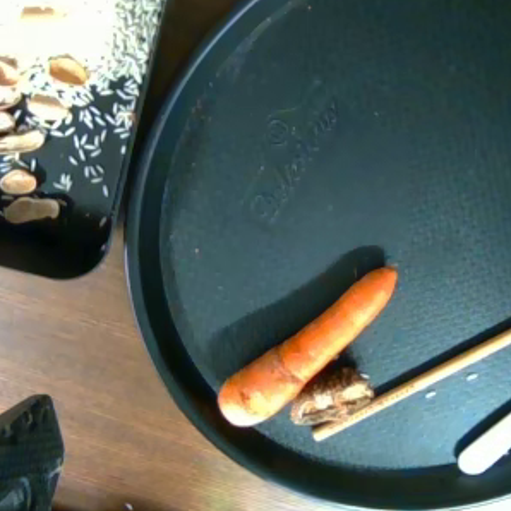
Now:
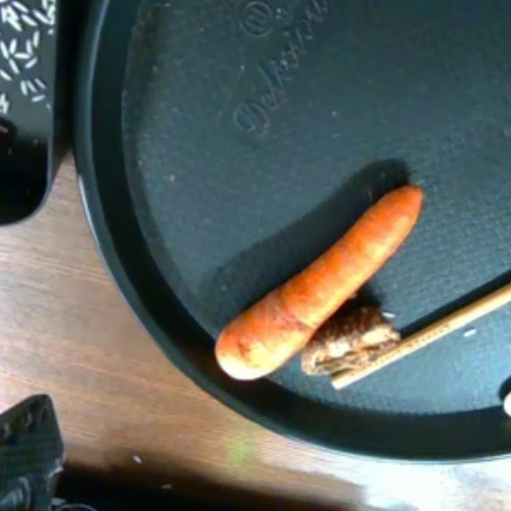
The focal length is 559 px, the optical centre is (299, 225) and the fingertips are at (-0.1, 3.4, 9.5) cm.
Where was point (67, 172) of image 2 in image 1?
[112, 242]
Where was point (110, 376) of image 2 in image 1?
[117, 423]
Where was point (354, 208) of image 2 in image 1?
[342, 282]
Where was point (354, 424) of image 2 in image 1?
[328, 476]
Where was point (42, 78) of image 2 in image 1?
[102, 164]
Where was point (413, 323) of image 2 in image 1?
[385, 383]
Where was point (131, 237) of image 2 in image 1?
[157, 298]
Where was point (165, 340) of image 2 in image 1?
[175, 388]
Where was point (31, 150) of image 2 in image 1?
[83, 221]
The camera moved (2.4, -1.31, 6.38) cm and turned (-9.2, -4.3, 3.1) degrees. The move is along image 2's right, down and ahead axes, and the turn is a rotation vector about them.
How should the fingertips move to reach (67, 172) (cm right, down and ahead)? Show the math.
Match in image 1: (112, 242)
Lens distortion: small
Without the rotation = (112, 242) rotated by (9.2, 4.3, -3.1) degrees = (155, 161)
Shift in x = 155 - 67 = 88 px
Pixels from centre = 155 - 299 = -144 px
Depth = (focal length × move right - pixels from centre × move ahead) / shift = (559 × 2.4 - (-144) × 6.38) / 88 = (1341.6 - (-918.72)) / 88 = 2260.32 / 88 = 25.7 cm
Right of the camera = (x - centre x) × depth / focal length = (67 - 299) × 25.7 / 559 = -10.7 cm
Down from the camera = (y - centre y) × depth / focal length = (172 - 225) × 25.7 / 559 = -2.4 cm
From the fingertips = (right, down, depth) - fingertips = (-10.7, -2.4, 25.7) - (-0.1, 3.4, 9.5) = (-10.6, -5.8, 16.2) cm
Is that point where the fingertips would close? no
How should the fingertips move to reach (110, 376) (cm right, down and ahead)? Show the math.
Match in image 1: (117, 423)
Lens distortion: small
Without the rotation = (117, 423) rotated by (9.2, 4.3, -3.1) degrees = (177, 331)
Shift in x = 177 - 110 = 67 px
Pixels from centre = 177 - 299 = -122 px
Depth = (focal length × move right - pixels from centre × move ahead) / shift = (559 × 2.4 - (-122) × 6.38) / 67 = (1341.6 - (-778.36)) / 67 = 2119.96 / 67 = 31.6 cm
Right of the camera = (x - centre x) × depth / focal length = (110 - 299) × 31.6 / 559 = -10.7 cm
Down from the camera = (y - centre y) × depth / focal length = (376 - 225) × 31.6 / 559 = 8.5 cm
From the fingertips = (right, down, depth) - fingertips = (-10.7, 8.5, 31.6) - (-0.1, 3.4, 9.5) = (-10.6, 5.1, 22.1) cm
Is that point where the fingertips would close? no
